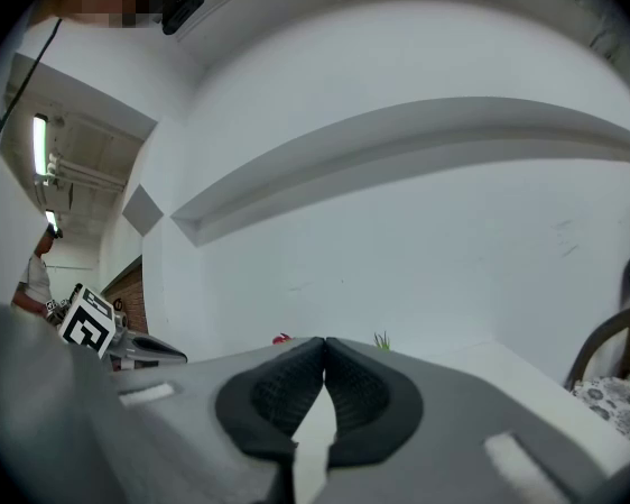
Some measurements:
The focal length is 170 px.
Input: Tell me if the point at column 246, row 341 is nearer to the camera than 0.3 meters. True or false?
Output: False.
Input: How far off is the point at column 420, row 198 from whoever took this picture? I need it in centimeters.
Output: 46.4 centimeters.
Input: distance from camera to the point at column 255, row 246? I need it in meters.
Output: 0.685 meters.
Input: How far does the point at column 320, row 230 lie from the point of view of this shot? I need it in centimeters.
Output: 58.2 centimeters.
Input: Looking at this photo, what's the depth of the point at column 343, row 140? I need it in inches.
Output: 19.7 inches.
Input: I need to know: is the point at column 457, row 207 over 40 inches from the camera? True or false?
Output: False.
